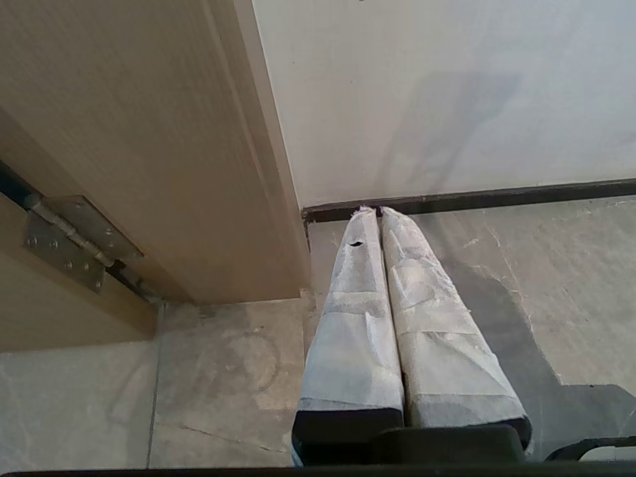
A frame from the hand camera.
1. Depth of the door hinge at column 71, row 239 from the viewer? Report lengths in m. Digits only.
0.534
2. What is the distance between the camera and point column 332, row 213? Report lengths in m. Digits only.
0.812
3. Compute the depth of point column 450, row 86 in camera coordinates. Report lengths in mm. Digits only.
554
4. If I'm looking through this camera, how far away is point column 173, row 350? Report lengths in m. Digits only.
0.719
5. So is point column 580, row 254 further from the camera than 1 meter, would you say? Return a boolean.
False
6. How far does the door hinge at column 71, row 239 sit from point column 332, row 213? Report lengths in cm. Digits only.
43.0
